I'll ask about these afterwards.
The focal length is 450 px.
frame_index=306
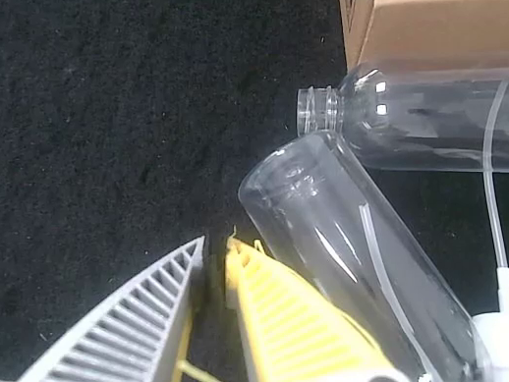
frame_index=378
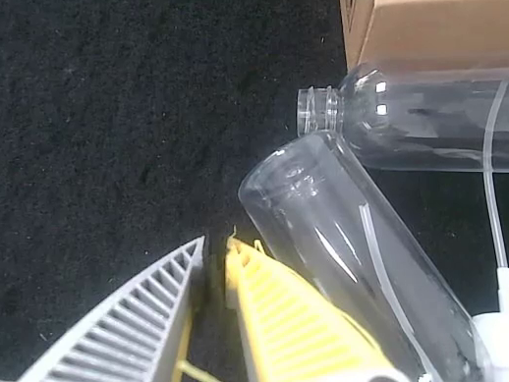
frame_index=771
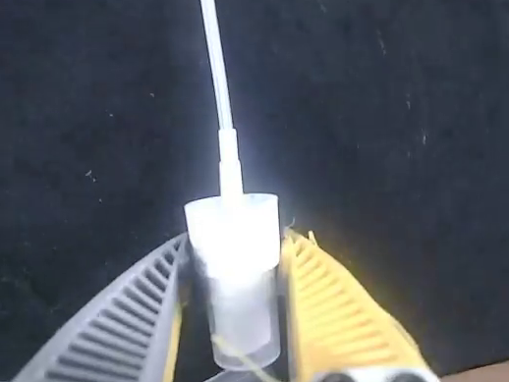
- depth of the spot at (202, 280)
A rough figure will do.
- 120 mm or so.
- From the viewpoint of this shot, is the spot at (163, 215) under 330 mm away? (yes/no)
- yes
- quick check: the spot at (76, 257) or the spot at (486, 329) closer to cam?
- The nearer one is the spot at (76, 257).
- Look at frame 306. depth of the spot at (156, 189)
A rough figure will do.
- Close to 186 mm.
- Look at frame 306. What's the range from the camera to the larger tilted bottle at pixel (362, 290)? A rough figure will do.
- Roughly 135 mm.
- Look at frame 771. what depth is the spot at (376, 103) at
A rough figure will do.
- It's 152 mm away.
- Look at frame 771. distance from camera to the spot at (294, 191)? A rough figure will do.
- Around 158 mm.
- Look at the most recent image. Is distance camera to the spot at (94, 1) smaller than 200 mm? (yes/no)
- yes
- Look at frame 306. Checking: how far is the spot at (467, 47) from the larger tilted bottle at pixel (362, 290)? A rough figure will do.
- 98 mm or so.
